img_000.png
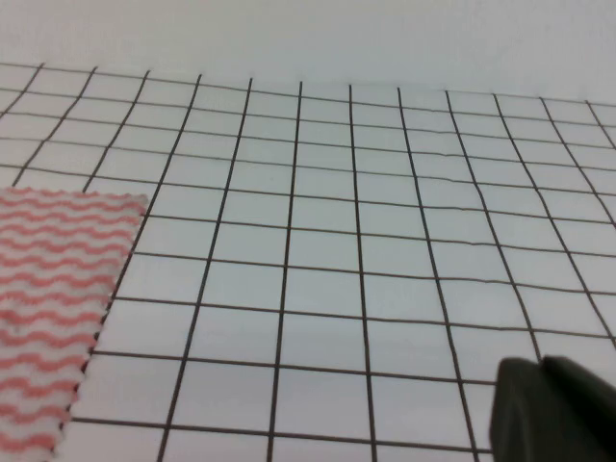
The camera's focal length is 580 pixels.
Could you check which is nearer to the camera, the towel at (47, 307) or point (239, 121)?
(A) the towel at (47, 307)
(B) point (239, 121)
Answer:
A
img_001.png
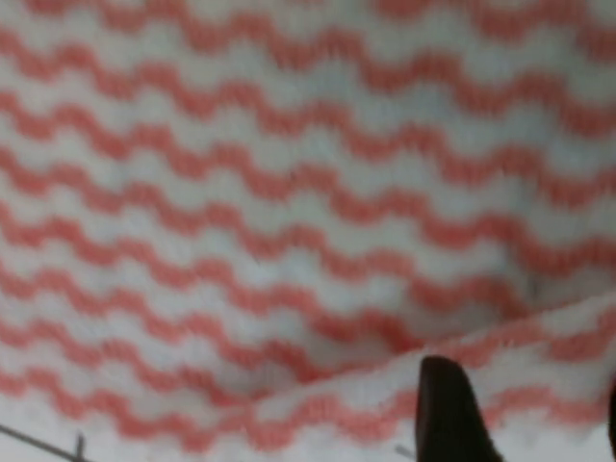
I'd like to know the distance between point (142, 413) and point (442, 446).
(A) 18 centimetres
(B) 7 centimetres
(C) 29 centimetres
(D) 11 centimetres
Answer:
D
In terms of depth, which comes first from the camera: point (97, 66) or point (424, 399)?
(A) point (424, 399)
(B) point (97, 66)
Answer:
A
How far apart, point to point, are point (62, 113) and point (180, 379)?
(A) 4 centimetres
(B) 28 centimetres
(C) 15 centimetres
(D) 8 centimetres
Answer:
D
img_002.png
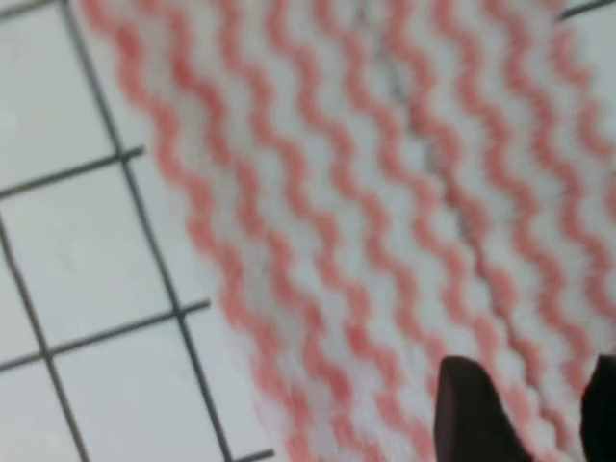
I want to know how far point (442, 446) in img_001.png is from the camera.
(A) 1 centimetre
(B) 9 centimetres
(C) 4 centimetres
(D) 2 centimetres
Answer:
B
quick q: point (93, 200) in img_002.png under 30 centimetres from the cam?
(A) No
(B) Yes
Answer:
B
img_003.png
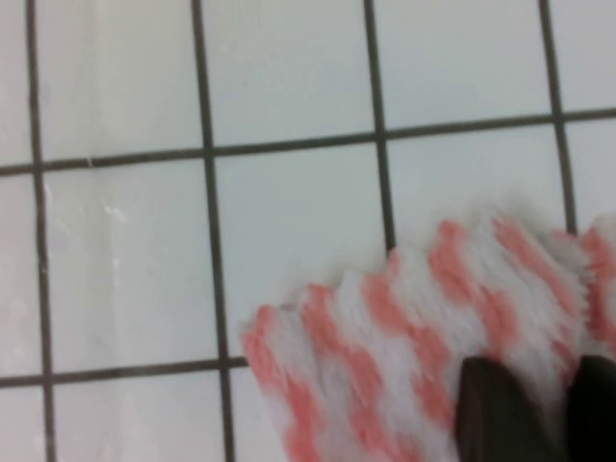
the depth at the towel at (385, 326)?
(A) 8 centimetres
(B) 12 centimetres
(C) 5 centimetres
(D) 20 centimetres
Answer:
B
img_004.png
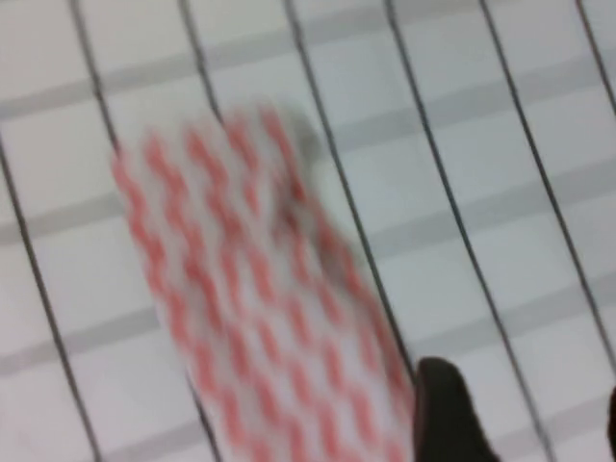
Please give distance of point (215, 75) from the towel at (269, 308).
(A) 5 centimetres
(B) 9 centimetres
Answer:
B
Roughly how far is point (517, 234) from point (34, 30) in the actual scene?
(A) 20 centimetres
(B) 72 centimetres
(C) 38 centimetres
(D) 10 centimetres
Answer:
A
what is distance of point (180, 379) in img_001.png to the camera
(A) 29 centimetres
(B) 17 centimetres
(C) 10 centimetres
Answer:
B
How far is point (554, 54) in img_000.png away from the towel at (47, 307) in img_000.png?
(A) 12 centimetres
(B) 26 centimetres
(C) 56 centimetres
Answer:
C
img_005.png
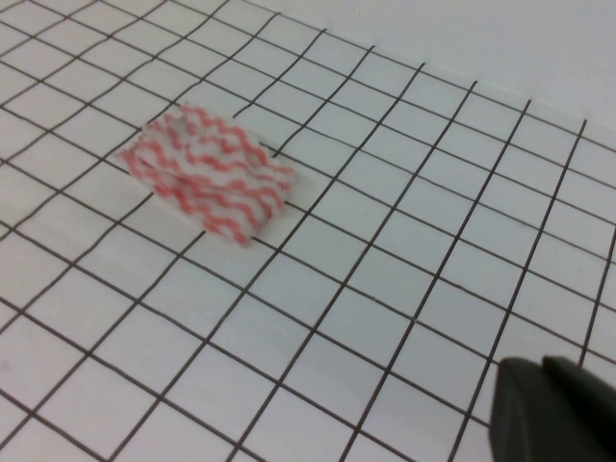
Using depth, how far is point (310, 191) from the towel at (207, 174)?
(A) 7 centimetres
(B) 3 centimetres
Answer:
A
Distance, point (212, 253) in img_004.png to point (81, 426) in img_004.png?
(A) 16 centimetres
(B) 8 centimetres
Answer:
B
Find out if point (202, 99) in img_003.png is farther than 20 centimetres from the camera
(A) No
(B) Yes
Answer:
A
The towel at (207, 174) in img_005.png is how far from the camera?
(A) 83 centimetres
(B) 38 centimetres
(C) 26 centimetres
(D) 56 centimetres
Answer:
B
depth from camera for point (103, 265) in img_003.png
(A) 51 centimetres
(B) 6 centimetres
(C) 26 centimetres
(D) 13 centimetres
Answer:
D
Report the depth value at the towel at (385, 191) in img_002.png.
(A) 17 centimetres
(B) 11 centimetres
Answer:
A
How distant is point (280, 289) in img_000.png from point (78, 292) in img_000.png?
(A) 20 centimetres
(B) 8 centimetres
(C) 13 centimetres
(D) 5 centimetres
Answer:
C
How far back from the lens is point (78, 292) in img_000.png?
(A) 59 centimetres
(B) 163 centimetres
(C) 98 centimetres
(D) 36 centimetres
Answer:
D
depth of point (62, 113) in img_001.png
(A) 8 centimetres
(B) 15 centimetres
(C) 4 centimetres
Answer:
B
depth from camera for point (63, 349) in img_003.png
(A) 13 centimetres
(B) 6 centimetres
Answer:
A
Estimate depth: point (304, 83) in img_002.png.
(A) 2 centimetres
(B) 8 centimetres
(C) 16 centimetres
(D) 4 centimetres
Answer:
C
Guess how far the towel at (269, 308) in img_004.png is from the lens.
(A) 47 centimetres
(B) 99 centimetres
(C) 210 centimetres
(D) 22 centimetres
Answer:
D
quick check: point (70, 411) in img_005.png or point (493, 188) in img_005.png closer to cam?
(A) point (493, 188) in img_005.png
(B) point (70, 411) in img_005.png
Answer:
B
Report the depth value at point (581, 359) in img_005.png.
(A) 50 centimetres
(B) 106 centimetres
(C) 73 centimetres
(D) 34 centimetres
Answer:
D
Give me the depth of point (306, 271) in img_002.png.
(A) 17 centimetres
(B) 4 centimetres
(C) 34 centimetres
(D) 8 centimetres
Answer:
A
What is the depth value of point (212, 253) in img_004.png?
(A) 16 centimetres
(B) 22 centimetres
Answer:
B
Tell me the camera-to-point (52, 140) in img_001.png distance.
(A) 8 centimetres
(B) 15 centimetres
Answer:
B
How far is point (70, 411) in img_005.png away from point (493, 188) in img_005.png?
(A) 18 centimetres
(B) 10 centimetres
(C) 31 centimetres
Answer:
C
